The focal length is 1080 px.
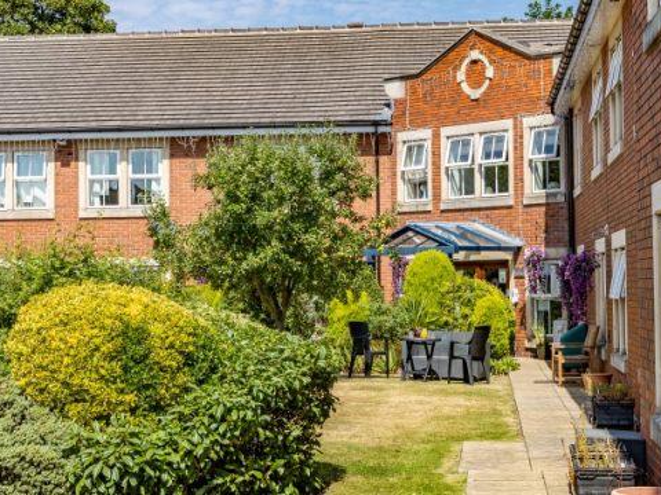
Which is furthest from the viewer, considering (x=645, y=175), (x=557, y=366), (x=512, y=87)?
(x=512, y=87)

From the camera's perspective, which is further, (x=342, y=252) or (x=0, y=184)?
(x=0, y=184)

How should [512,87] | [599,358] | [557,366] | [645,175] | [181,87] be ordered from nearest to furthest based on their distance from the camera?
[645,175], [599,358], [557,366], [512,87], [181,87]

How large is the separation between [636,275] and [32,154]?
1956 cm

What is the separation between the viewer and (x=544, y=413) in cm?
1444

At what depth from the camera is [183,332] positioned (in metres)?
8.81

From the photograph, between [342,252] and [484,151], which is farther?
[484,151]

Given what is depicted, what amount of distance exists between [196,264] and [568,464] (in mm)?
9033

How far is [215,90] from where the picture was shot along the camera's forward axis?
27.8 m

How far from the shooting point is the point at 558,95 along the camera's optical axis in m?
21.1

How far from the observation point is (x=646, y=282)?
31.4 feet

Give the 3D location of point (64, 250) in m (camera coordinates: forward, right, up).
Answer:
(10.35, -2.57, -0.03)

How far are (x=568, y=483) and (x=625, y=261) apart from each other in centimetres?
391

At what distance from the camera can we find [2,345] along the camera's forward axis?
29.7 ft

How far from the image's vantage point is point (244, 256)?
17.3 m

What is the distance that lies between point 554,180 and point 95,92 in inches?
475

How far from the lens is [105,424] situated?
8.15 metres

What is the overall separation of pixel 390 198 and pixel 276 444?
17206 millimetres

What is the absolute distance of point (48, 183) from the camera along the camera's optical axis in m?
26.7

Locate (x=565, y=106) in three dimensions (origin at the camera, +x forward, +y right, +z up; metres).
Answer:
(21.75, 4.70, 2.82)

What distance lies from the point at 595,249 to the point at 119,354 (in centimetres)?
1081

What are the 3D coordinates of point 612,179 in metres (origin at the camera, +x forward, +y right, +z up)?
(14.59, 3.78, 0.91)

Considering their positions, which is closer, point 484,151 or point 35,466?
point 35,466
